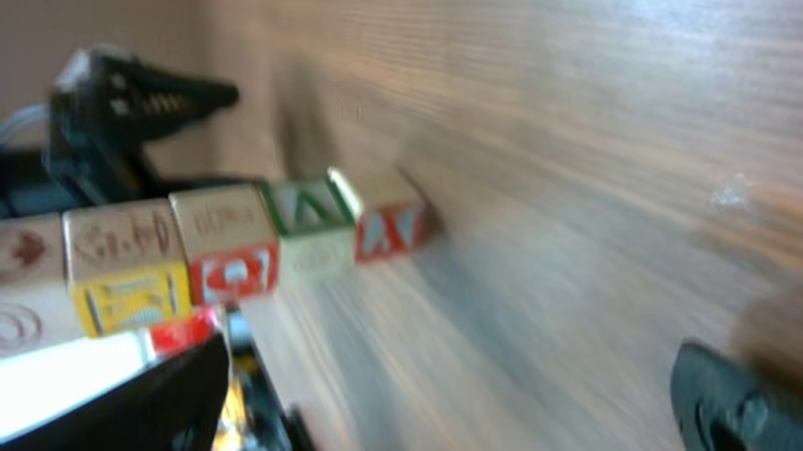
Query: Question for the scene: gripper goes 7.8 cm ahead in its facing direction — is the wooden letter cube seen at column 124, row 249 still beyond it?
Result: No
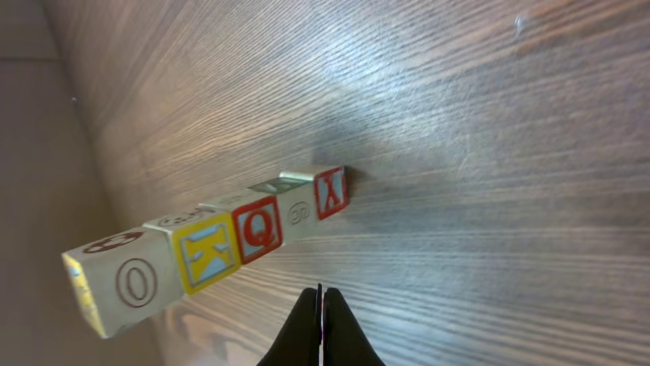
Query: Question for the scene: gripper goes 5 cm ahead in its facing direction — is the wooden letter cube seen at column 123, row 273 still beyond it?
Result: No
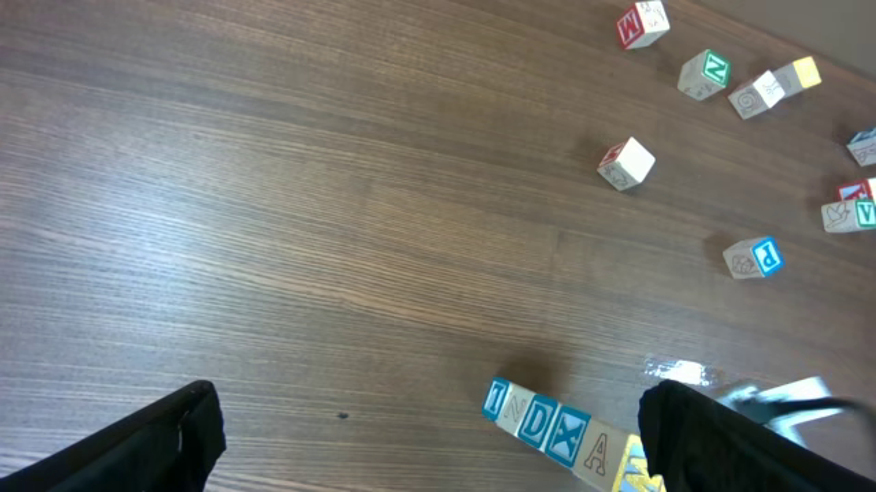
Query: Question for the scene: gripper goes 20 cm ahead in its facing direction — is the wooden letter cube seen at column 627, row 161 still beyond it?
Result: Yes
